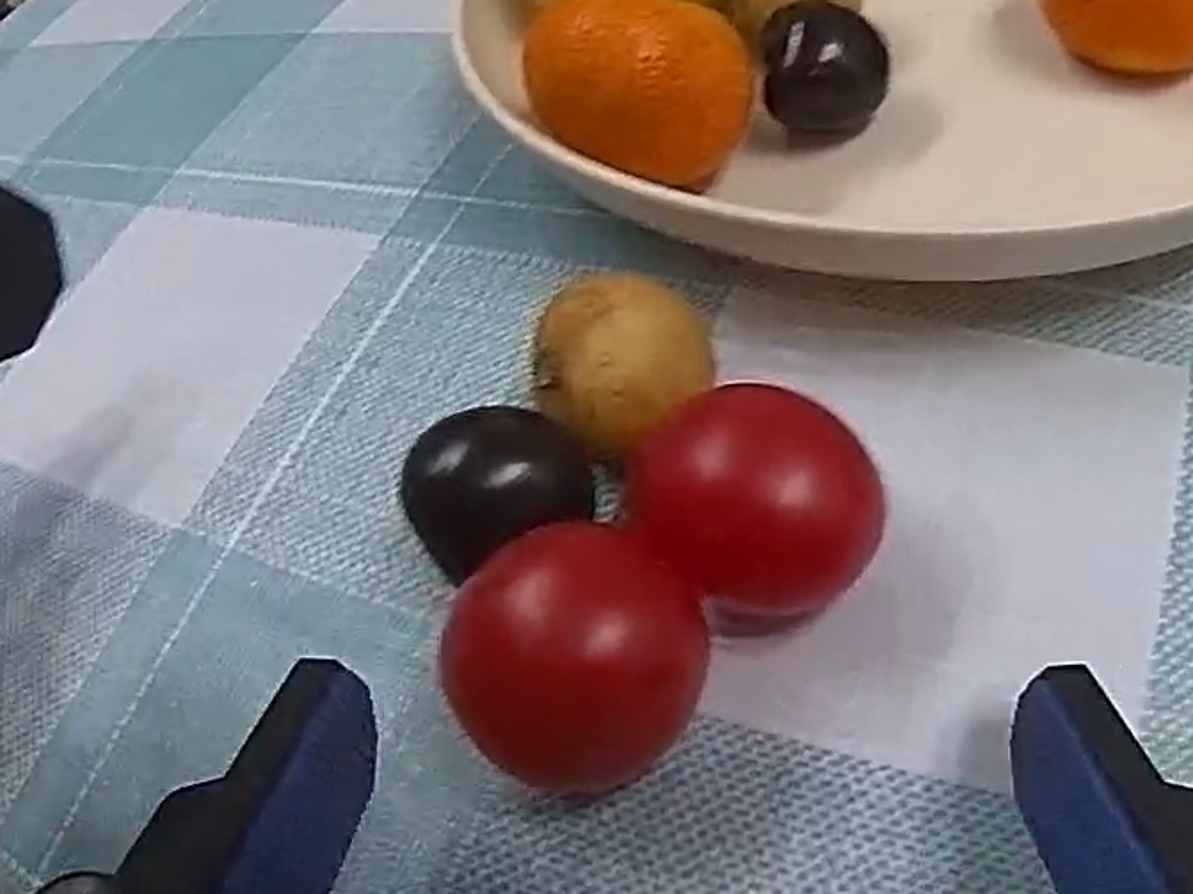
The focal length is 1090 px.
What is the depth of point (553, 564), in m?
0.121
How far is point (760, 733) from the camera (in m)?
0.138
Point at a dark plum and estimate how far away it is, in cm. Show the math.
Pixel: (493, 491)
Opposite edges: (407, 522), (580, 439)
Apparent span = sqrt((580 - 407)**2 + (522 - 439)**2) = 192 px
Actual span ~ 2.5 cm
Distance from the camera = focal length * actual span / apparent span = 1090 * 2.5 / 192 = 14.2 cm
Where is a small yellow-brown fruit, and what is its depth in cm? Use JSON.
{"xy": [623, 361], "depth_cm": 14.8}
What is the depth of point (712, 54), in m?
0.180
